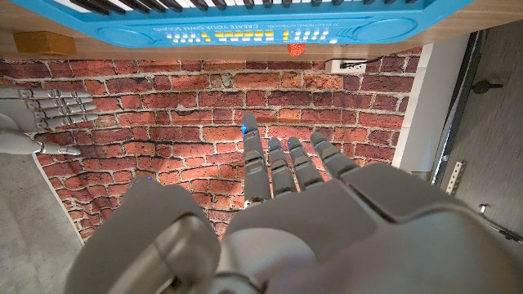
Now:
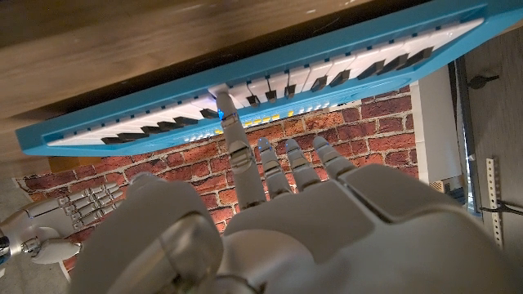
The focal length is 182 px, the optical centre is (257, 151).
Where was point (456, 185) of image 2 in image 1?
[422, 179]
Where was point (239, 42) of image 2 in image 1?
out of view
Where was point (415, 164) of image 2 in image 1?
[394, 147]
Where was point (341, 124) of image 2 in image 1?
[338, 90]
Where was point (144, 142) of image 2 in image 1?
[119, 21]
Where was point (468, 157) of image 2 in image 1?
[442, 156]
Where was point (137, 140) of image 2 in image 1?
[111, 15]
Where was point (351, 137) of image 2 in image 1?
[345, 106]
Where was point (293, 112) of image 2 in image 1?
[288, 34]
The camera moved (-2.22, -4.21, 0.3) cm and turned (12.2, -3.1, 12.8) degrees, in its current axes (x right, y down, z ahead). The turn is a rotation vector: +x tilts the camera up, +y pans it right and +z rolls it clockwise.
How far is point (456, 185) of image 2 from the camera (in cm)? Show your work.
Match in image 1: (422, 179)
Lens distortion: small
Without the rotation = (422, 179) rotated by (-12.2, 3.1, -12.8) degrees = (454, 180)
Parallax in y = 180 − 185 = -5 px, too small to triangulate
Estimated depth ≈ 150.7 cm
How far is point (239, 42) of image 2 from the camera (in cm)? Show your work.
Match in image 1: out of view, so can't triangulate
Estimated depth ≈ 13.8 cm
